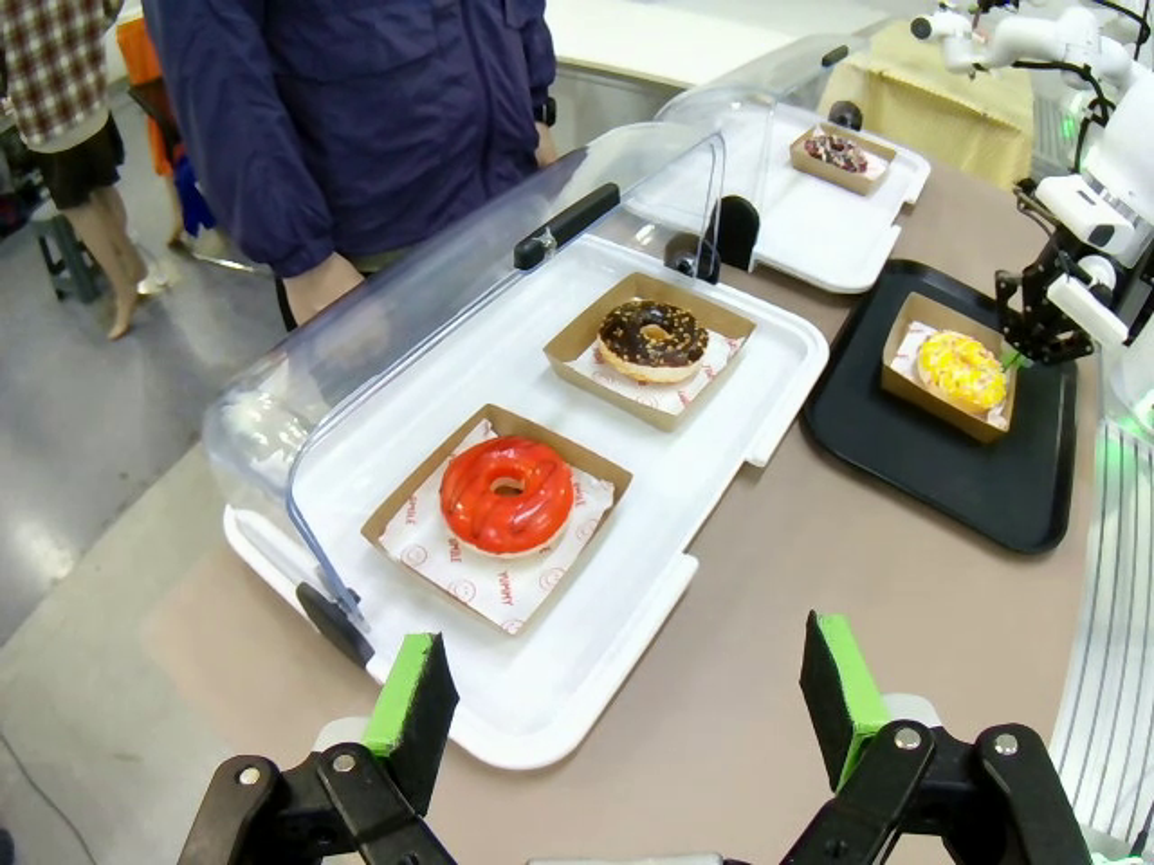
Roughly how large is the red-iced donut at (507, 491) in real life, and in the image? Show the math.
Actual size ≈ 8.9 cm
Edges: (440, 496), (572, 496)
Size in pixels = 572 − 440 = 132 px
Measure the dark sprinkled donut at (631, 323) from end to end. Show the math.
Actual size ≈ 9.6 cm
Edges: (599, 334), (707, 334)
Size in pixels = 707 − 599 = 108 px
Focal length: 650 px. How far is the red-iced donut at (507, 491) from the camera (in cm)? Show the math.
Depth = focal length × actual size ÷ size in pixels = 650 × 8.9 ÷ 132 = 43.8 cm
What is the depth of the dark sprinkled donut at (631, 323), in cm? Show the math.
Depth = focal length × actual size ÷ size in pixels = 650 × 9.6 ÷ 108 = 57.8 cm
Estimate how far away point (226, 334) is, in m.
1.985
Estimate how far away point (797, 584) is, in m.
0.432
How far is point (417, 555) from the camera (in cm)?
43.8
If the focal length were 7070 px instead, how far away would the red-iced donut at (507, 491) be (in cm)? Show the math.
Depth = focal length × actual size ÷ size in pixels = 7070 × 8.9 ÷ 132 = 476.7 cm
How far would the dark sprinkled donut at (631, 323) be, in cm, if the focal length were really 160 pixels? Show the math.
Depth = focal length × actual size ÷ size in pixels = 160 × 9.6 ÷ 108 = 14.2 cm
